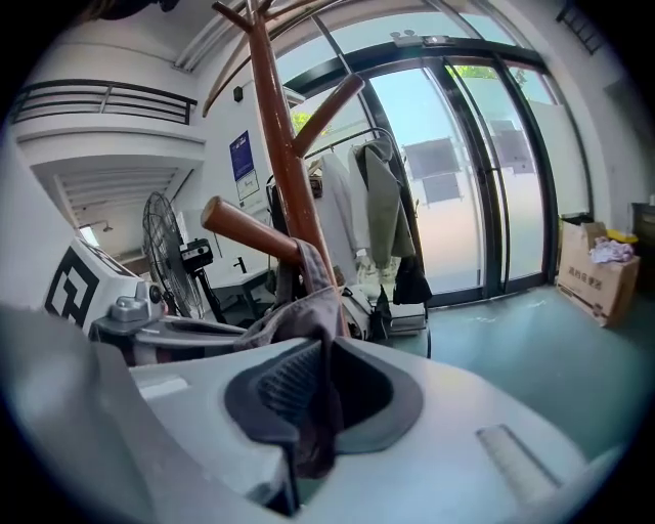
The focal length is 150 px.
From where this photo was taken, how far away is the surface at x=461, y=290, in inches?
46 in, roughly.

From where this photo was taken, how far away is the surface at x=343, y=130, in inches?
46 in, roughly.

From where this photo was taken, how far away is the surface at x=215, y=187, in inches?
56 in, roughly.

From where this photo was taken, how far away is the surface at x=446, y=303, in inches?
49 in, roughly.

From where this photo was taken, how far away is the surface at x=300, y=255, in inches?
5 in, roughly.

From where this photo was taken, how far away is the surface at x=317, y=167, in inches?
36 in, roughly.

